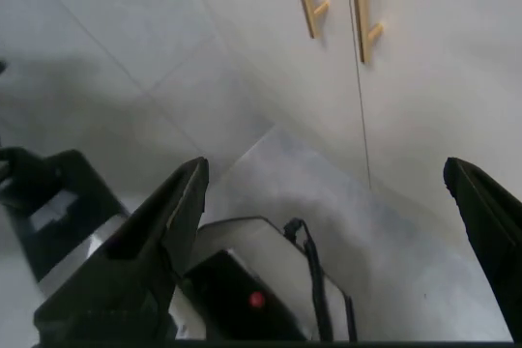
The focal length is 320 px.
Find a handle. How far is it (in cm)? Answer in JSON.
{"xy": [367, 34], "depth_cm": 33.4}
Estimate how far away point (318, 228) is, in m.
0.868
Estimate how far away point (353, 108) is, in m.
0.528
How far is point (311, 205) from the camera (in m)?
0.898
